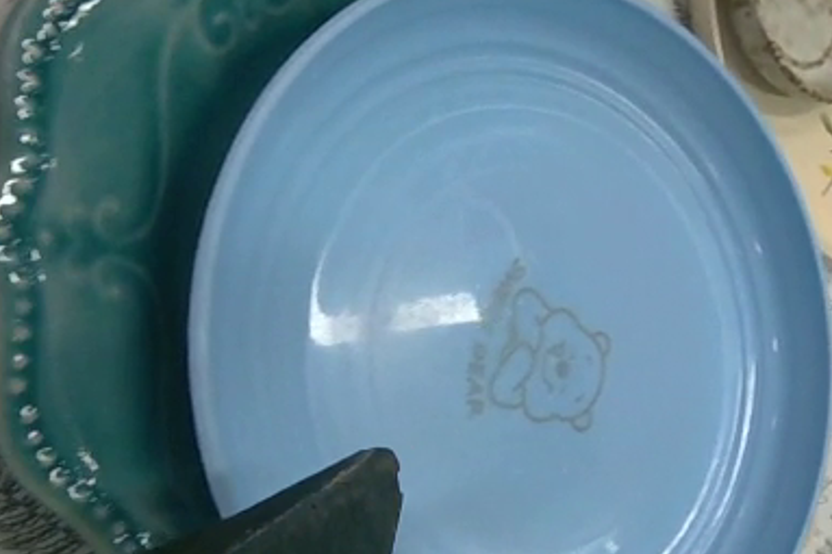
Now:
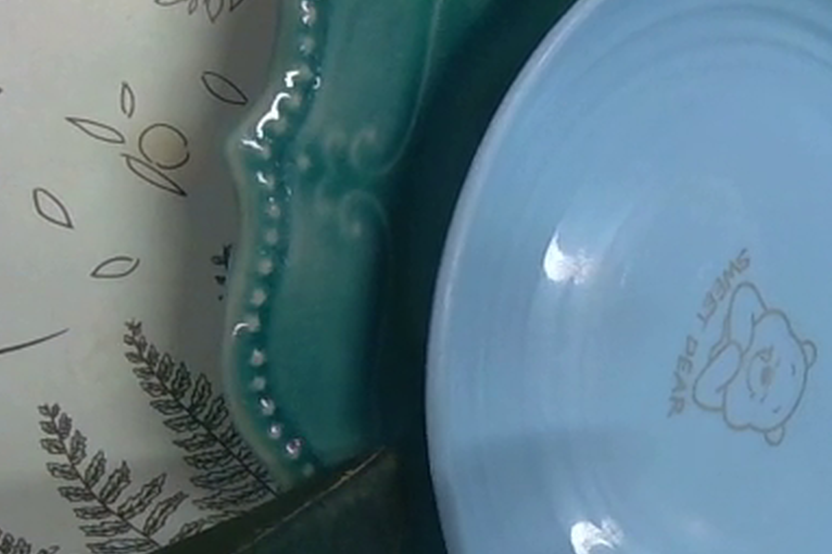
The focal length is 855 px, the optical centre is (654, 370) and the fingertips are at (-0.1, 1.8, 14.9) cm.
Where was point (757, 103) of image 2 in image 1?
[506, 128]
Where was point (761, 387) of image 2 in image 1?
[559, 380]
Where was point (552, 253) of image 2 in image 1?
[319, 287]
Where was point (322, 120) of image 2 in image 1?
[58, 198]
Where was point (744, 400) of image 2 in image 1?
[543, 394]
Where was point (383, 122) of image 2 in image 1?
[125, 193]
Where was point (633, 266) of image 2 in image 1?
[407, 288]
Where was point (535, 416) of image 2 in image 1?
[329, 435]
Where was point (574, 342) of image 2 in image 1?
[360, 363]
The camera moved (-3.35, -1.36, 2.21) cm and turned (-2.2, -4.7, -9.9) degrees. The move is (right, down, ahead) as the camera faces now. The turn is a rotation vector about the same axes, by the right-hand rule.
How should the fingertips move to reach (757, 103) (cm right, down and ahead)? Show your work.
In image 1: (506, 128)
Lens distortion: small
With the camera's turn undone = (506, 128) rotated by (2.2, 4.7, 9.9) degrees = (622, 79)
Disparity in x = 622 - 757 = -135 px
Pixels from centre = 622 - 654 = -32 px
Depth = (focal length · move right - pixels from centre · move ahead) / disparity = (855 · (-3.35) - (-32) · 2.21) / (-135) = (-2864.25 - (-70.72)) / (-135) = -2793.53 / (-135) = 20.7 cm
Right of the camera = (x - centre x) · depth / focal length = (757 - 654) · 20.7 / 855 = 2.5 cm
Down from the camera = (y - centre y) · depth / focal length = (103 - 370) · 20.7 / 855 = -6.5 cm
From the fingertips = (right, down, depth) - fingertips = (2.5, -6.5, 20.7) - (-0.1, 1.8, 14.9) = (2.6, -8.3, 5.8) cm
Between the fingers? no
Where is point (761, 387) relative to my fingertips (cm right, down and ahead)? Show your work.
In image 1: (559, 380)
Lens distortion: small
With the camera's turn undone = (559, 380) rotated by (2.2, 4.7, 9.9) degrees = (632, 337)
Disparity in x = 632 - 761 = -129 px
Pixels from centre = 632 - 654 = -22 px
Depth = (focal length · move right - pixels from centre · move ahead) / disparity = (855 · (-3.35) - (-22) · 2.21) / (-129) = (-2864.25 - (-48.62)) / (-129) = -2815.63 / (-129) = 21.8 cm
Right of the camera = (x - centre x) · depth / focal length = (761 - 654) · 21.8 / 855 = 2.7 cm
Down from the camera = (y - centre y) · depth / focal length = (387 - 370) · 21.8 / 855 = 0.4 cm
From the fingertips = (right, down, depth) - fingertips = (2.7, 0.4, 21.8) - (-0.1, 1.8, 14.9) = (2.8, -1.4, 6.9) cm
Between the fingers? no
